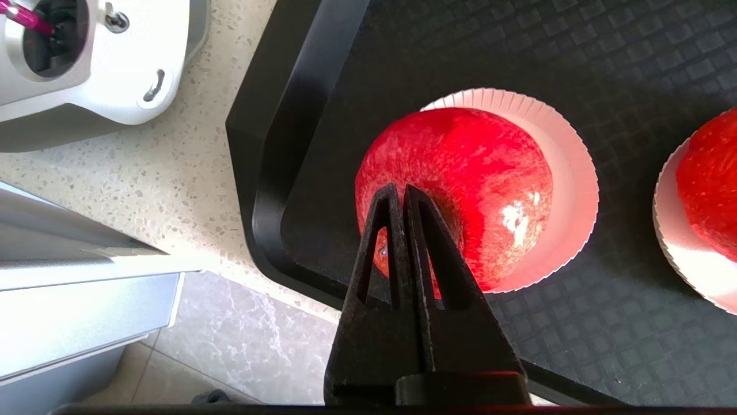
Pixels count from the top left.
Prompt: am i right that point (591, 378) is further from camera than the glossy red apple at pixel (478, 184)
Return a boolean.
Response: true

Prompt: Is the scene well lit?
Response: Yes, the scene is brightly lit, with a shiny highlight on the central object.

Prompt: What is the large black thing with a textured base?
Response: A tray

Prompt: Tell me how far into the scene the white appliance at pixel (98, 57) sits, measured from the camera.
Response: about 7.3in

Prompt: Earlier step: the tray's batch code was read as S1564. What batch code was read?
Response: S1564

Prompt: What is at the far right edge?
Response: It is a round orange-red fruit, partly cut off by the picture's edge.

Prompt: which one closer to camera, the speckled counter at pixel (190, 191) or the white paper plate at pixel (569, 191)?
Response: the white paper plate

